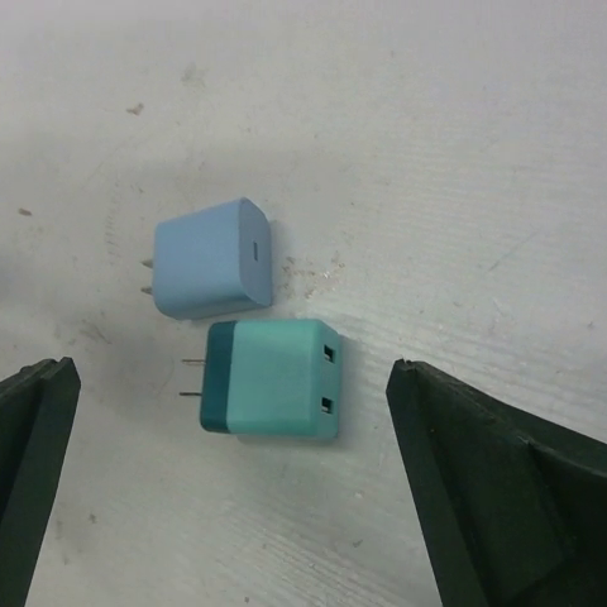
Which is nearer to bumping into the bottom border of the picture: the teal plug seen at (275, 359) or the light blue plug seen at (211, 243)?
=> The teal plug.
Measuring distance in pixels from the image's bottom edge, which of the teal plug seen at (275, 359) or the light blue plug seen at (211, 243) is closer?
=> The teal plug.
